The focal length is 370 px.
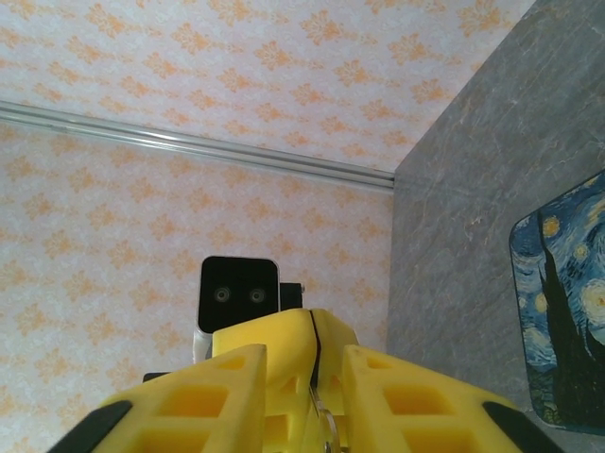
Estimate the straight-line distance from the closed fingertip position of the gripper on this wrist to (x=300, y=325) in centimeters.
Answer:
1.1

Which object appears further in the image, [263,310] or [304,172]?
[304,172]

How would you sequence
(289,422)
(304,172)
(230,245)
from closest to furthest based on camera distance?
1. (289,422)
2. (230,245)
3. (304,172)

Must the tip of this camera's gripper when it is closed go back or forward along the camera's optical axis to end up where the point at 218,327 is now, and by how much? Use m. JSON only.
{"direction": "forward", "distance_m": 0.091}

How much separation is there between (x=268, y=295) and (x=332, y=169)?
0.660 metres

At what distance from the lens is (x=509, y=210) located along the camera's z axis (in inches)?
15.31

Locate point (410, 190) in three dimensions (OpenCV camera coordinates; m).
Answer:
(0.193, -0.061, 0.682)

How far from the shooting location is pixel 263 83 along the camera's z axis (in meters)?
0.619

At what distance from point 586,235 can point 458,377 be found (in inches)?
11.30

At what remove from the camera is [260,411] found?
0.077 meters

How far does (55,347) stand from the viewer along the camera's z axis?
65.9 cm

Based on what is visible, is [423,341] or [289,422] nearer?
[289,422]

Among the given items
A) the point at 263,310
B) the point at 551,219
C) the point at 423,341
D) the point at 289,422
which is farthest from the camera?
the point at 423,341

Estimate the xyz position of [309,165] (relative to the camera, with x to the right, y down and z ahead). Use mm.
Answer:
(7, -129, 827)

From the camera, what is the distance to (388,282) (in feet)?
2.579

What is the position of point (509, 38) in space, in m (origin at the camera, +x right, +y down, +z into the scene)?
(0.244, -0.223, 0.439)

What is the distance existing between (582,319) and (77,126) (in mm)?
899

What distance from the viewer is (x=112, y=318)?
68.7 centimetres

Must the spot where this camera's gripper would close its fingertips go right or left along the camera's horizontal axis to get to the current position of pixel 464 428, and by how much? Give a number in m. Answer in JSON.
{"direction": "right", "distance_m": 0.025}

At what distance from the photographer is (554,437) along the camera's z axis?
28.8cm

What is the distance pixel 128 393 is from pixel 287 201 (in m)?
0.753

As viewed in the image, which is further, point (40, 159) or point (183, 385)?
point (40, 159)

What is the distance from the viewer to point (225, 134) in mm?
783

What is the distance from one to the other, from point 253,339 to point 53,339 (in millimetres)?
733

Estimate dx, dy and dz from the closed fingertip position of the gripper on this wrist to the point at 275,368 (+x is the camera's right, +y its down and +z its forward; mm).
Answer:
(-8, 2, 2)

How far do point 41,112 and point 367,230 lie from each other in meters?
0.742

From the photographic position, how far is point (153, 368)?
670 mm
